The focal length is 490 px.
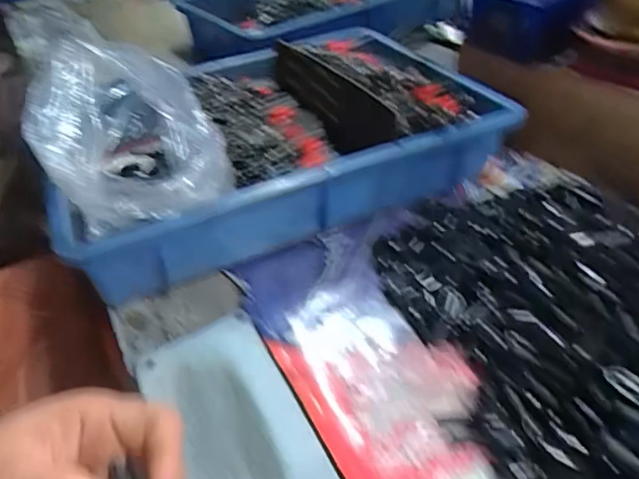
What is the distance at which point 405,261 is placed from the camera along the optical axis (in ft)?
1.401

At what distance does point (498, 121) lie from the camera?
0.465 m

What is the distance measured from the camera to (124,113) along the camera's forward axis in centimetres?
53.4

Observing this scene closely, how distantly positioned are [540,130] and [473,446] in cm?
40.2

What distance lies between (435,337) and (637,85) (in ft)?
1.064

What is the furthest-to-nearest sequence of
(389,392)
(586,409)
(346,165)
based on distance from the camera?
(346,165)
(389,392)
(586,409)

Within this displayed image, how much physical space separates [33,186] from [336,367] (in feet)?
3.820

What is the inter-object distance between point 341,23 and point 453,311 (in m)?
0.492

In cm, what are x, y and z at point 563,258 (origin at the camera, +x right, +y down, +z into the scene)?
(17.4, 1.4, 37.0)

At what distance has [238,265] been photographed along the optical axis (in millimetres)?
439

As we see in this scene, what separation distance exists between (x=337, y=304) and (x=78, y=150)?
0.832 feet

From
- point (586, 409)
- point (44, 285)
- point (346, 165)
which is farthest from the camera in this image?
point (44, 285)

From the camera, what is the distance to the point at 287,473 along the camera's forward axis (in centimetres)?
30.0

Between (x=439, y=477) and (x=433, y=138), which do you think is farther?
(x=433, y=138)

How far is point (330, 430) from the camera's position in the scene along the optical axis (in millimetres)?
320

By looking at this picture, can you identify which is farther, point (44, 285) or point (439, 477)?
point (44, 285)

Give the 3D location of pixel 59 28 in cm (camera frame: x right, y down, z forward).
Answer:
(-52.9, -42.9, 96.0)

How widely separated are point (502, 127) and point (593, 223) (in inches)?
4.75

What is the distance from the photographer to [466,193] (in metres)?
0.518

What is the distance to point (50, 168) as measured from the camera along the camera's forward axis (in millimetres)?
367

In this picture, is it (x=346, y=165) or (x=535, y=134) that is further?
(x=535, y=134)

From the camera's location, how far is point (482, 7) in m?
0.541

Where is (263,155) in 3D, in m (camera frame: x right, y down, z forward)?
(-0.055, -0.081, 0.474)
